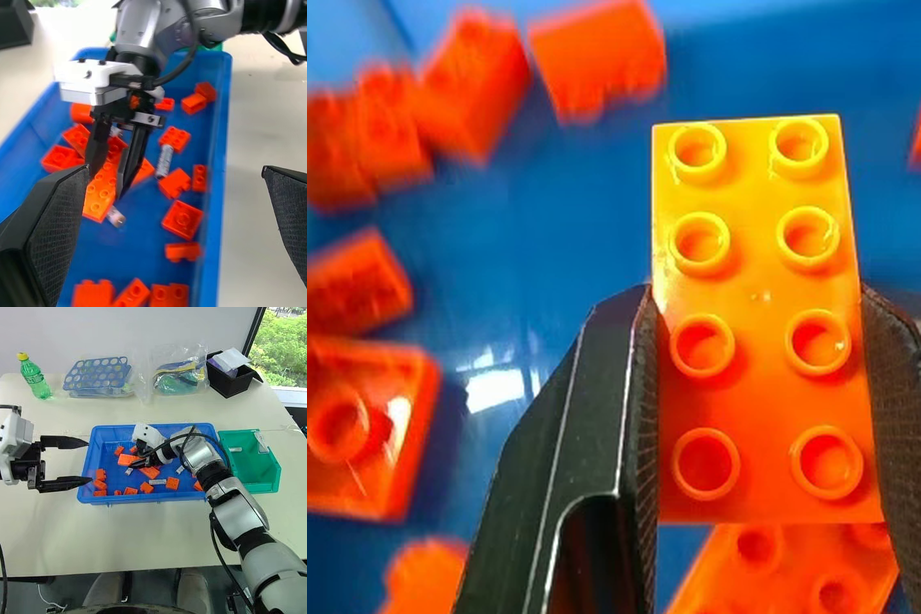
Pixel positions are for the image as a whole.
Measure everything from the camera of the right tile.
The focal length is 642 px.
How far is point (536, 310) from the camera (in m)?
0.161
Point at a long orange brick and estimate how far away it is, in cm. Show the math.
Pixel: (762, 200)
Opposite edges: (752, 119), (773, 523)
Span in pixels = sqrt((773 - 752)**2 + (523 - 119)**2) = 405 px
True span ~ 6.4 cm
Depth = focal length * true span / span in pixels = 642 * 6.4 / 405 = 10.1 cm
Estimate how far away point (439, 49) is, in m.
0.179
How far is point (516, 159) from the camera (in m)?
0.180
